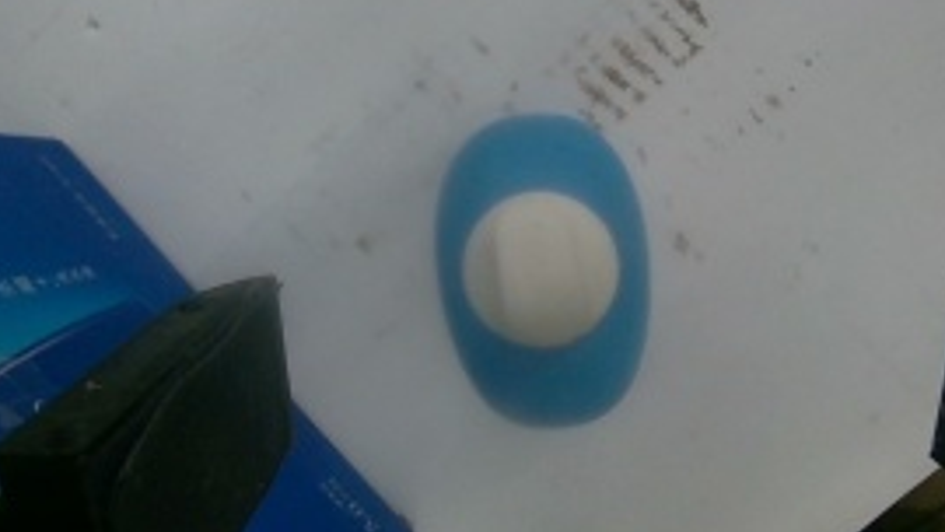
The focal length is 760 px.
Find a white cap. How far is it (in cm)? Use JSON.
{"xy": [540, 267], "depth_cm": 15.5}
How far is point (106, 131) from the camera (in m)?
0.344
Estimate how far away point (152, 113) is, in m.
0.343
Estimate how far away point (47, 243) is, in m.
0.281
